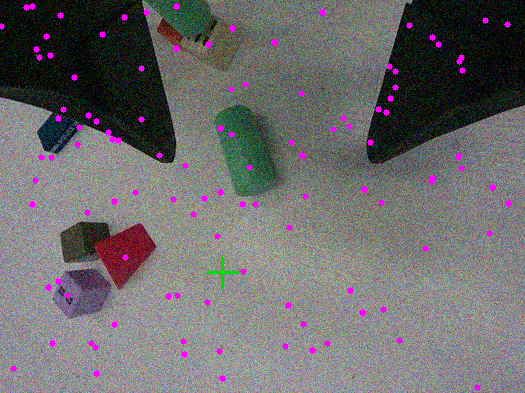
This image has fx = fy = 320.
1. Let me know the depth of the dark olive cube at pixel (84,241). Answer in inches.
10.7
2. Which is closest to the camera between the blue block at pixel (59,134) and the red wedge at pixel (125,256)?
red wedge
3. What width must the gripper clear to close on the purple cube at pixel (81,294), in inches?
1.6
